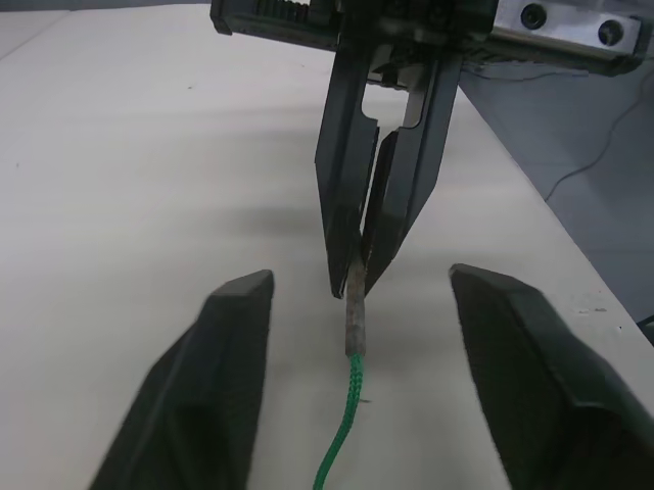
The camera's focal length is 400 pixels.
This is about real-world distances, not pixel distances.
dist the spot at pixel 535,296 to the spot at pixel 535,194	14.8 cm.
depth at the spot at pixel 535,194	20.2 cm.
the spot at pixel 535,296 range from camera	7.5 cm.
the spot at pixel 476,345 z distance from camera	8.4 cm.
the spot at pixel 196,324 depth	7.2 cm.
estimated depth of the spot at pixel 469,301	8.8 cm.
depth at the spot at pixel 610,65	10.2 cm.
